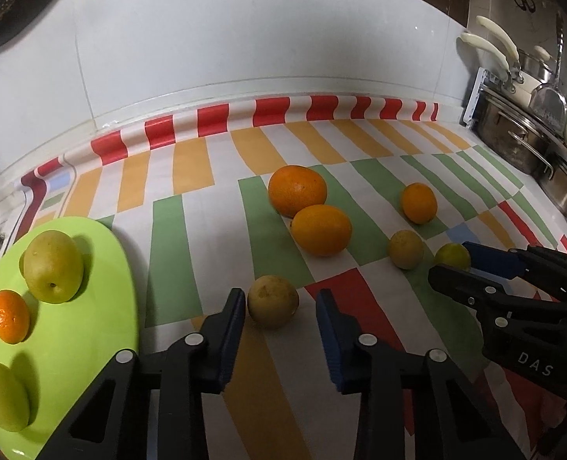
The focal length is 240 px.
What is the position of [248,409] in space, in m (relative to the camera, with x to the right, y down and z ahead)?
(-0.017, 0.087, 0.091)

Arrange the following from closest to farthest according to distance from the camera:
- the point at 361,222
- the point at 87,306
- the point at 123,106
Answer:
the point at 87,306, the point at 361,222, the point at 123,106

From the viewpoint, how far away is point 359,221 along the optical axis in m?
0.18

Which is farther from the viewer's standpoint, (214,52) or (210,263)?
(214,52)

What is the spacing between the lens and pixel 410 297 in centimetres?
13.6

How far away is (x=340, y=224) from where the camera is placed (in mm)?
144

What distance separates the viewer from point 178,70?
8.54 inches

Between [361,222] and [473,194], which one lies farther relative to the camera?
[473,194]

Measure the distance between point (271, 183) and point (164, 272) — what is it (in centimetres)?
9.6

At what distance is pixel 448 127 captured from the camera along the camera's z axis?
0.36m

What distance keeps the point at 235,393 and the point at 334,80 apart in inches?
14.70

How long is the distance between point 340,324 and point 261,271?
0.07 m

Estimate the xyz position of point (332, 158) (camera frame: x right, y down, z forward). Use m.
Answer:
(0.052, -0.075, 0.242)

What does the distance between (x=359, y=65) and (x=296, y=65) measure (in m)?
0.10

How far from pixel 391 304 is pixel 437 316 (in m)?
0.04

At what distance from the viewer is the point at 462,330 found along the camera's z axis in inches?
4.61

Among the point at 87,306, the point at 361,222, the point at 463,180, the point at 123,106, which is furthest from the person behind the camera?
the point at 463,180

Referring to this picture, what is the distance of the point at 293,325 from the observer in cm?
12.4

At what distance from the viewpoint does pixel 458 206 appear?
0.20m

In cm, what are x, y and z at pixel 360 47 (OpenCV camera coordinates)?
(11.4, -26.8, 26.4)

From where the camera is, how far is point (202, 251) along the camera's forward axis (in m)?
0.15

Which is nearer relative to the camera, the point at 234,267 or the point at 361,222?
the point at 234,267

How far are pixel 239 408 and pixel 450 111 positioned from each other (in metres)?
0.61
